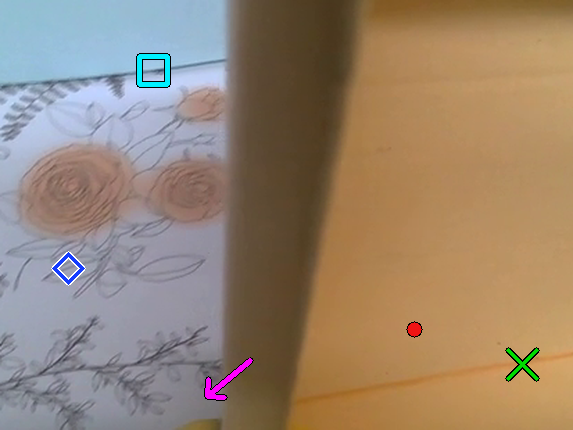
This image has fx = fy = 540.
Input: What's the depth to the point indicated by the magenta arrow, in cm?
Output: About 14.4 cm.
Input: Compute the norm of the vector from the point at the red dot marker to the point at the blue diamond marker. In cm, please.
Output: About 10.8 cm.
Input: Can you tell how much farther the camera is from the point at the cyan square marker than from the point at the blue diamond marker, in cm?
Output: About 5.0 cm.
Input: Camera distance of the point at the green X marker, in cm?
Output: About 13.2 cm.
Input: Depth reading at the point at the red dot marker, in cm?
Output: About 11.7 cm.
